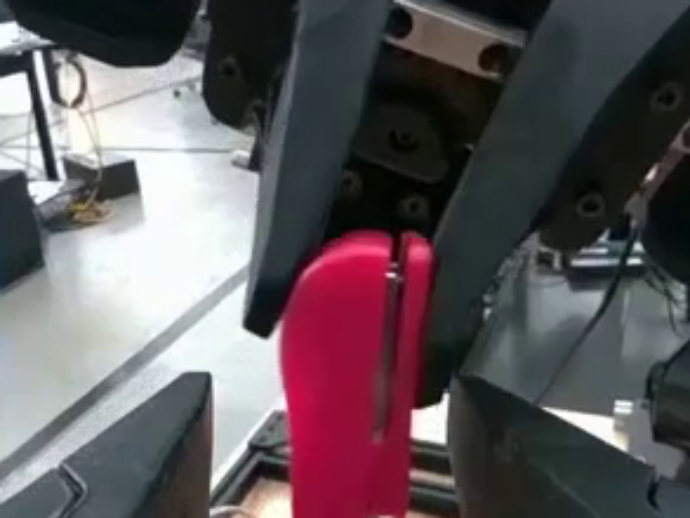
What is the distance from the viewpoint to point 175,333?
3020 millimetres

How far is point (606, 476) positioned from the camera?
0.077 m

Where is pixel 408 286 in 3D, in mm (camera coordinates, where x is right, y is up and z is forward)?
(7, -3, 92)

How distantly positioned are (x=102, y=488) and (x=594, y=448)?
52mm

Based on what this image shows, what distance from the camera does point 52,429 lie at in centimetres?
239.3

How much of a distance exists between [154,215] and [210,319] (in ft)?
5.091

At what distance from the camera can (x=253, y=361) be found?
2782 millimetres

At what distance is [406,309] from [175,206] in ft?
15.434

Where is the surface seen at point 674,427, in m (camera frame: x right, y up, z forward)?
(0.222, -0.115, 0.535)

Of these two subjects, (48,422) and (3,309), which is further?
(3,309)

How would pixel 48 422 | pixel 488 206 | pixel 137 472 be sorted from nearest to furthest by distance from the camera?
1. pixel 137 472
2. pixel 488 206
3. pixel 48 422

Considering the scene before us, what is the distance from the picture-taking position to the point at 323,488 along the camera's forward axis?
3.76 inches

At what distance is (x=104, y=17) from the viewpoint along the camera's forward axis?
0.169m

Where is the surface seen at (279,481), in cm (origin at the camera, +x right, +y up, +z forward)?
(-6.1, -20.2, 68.3)

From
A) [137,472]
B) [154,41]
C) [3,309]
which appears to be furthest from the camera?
[3,309]

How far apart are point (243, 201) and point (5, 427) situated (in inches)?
96.60

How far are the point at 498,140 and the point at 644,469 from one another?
1.83 inches

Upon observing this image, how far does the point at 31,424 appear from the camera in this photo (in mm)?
2427

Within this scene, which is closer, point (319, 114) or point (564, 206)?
point (319, 114)

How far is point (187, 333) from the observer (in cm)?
301.7

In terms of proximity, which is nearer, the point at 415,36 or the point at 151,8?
the point at 415,36

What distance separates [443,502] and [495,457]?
577 millimetres

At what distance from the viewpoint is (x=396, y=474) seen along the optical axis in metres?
0.095
